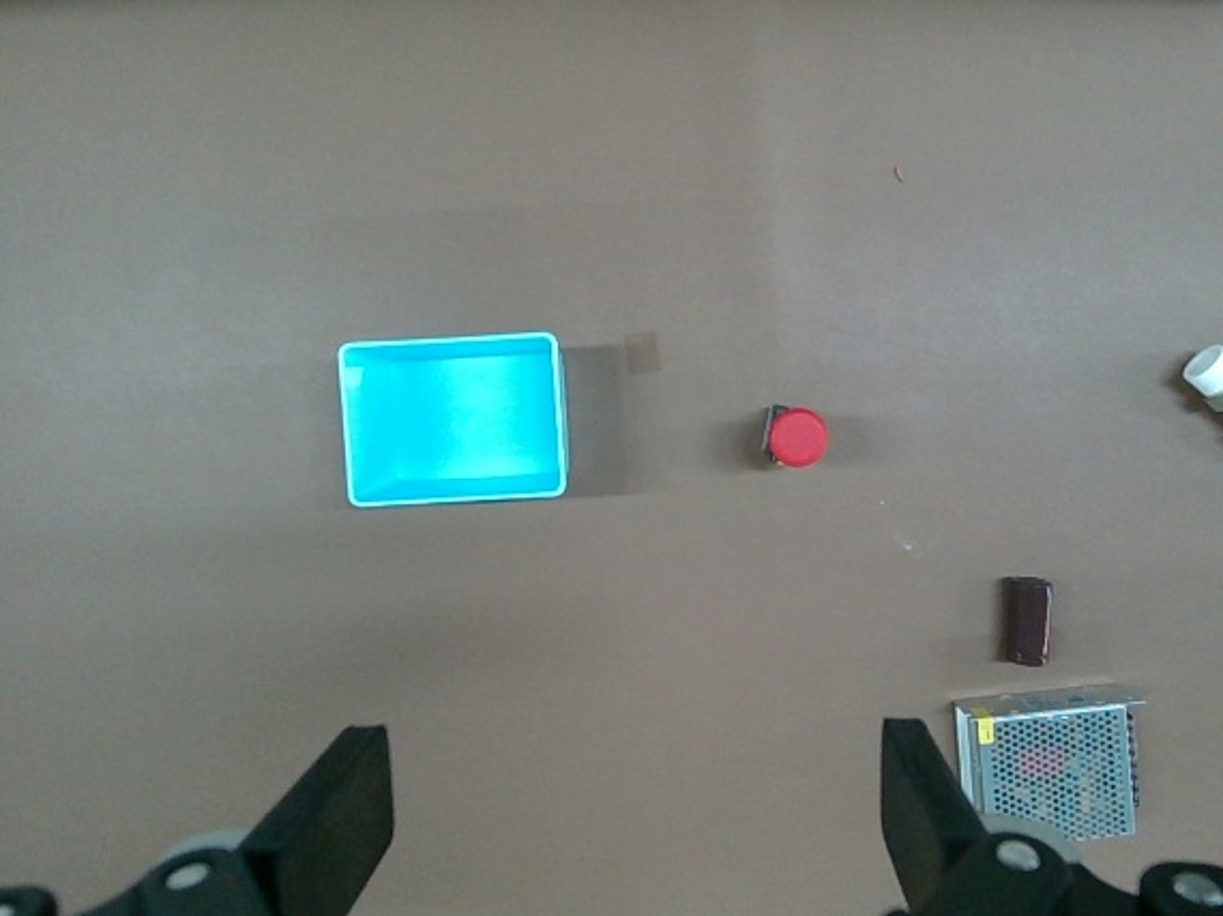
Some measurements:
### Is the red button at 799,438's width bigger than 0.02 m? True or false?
True.

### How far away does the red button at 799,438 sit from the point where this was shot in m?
0.542

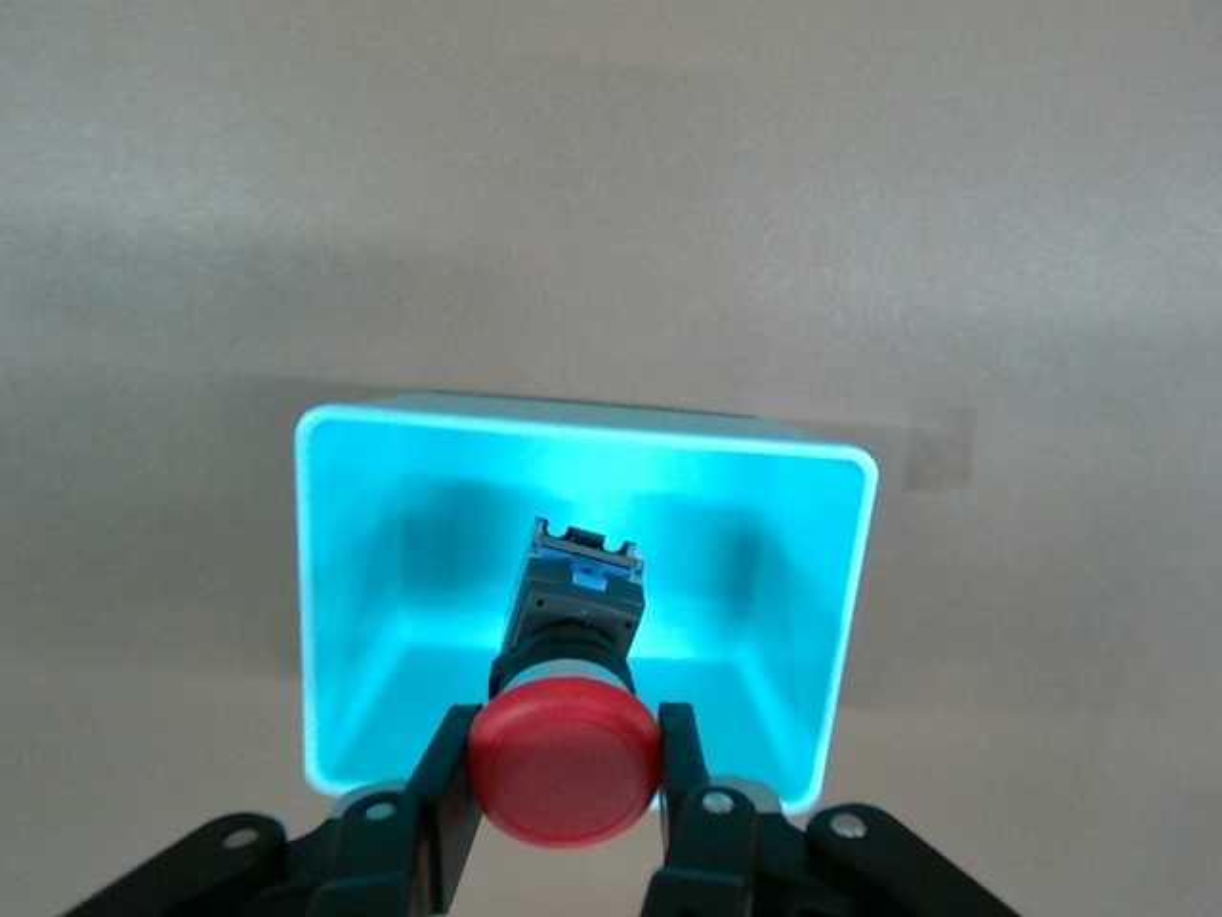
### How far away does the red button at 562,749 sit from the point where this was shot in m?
0.134

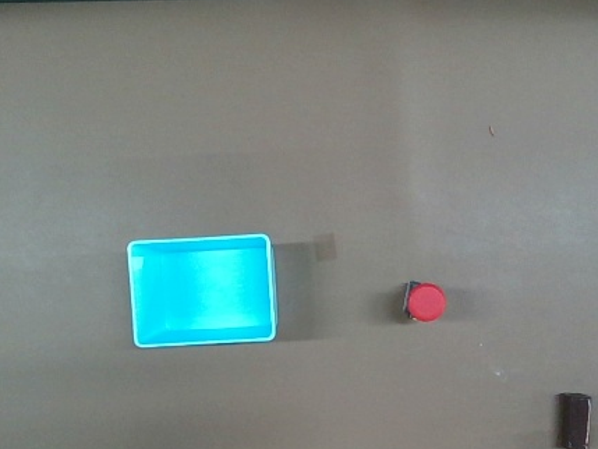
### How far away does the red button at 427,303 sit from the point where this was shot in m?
0.542

